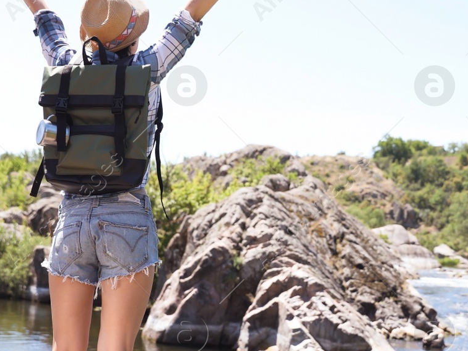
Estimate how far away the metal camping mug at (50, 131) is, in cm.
345.5
